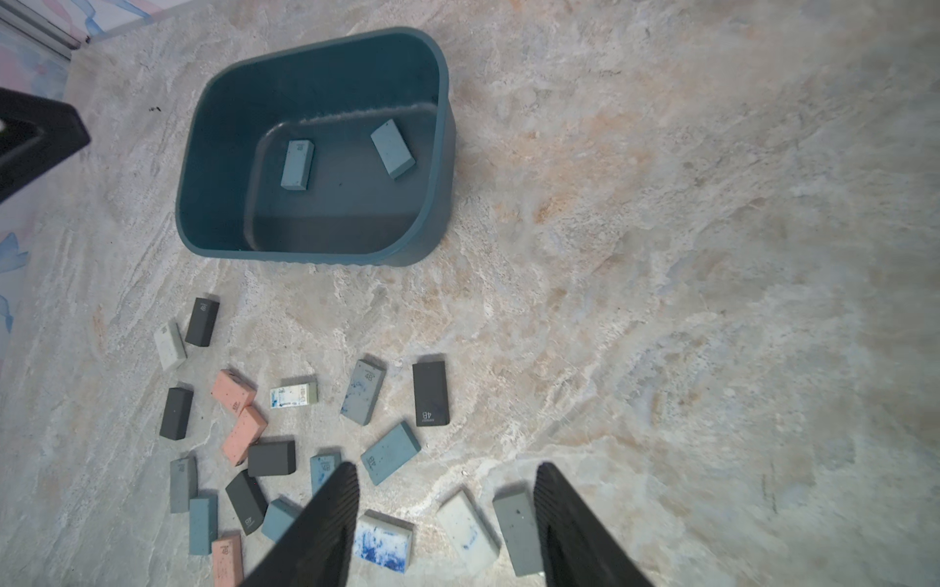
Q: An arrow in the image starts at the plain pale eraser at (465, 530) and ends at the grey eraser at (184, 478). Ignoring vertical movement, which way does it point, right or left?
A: left
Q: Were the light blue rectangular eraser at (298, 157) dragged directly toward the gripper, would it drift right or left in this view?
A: right
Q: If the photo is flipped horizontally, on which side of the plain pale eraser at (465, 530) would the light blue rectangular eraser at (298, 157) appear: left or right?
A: right
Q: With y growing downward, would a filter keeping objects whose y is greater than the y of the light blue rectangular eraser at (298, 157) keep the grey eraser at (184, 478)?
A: yes
